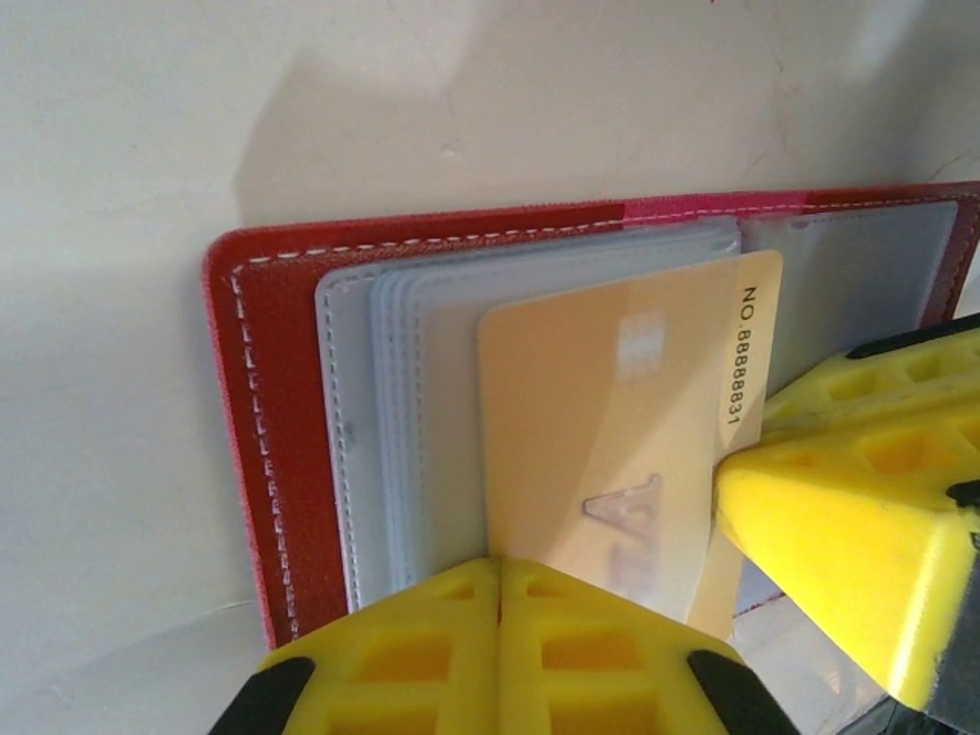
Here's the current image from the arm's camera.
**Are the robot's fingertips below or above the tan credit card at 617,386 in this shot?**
below

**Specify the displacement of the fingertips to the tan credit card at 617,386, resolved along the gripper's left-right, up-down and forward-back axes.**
right: 0.017 m, up: 0.030 m, forward: 0.011 m

